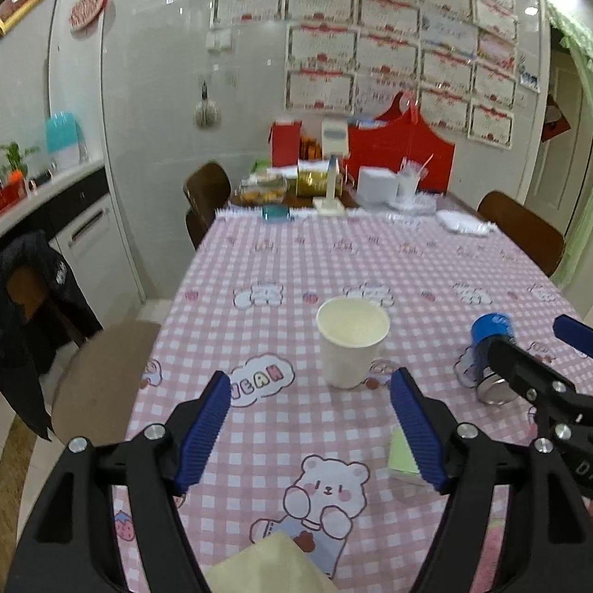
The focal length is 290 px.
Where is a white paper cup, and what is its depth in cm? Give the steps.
Pixel: (352, 326)
Opposite edges: (324, 377), (364, 299)
Apparent span = √((364 - 324)² + (377 - 299)²) = 88 px
True span ≈ 9.6 cm
Distance = focal length × true span / apparent span = 290 × 9.6 / 88 = 31.6 cm
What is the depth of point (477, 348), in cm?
31.9
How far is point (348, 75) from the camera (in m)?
0.85
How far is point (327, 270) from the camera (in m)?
0.50
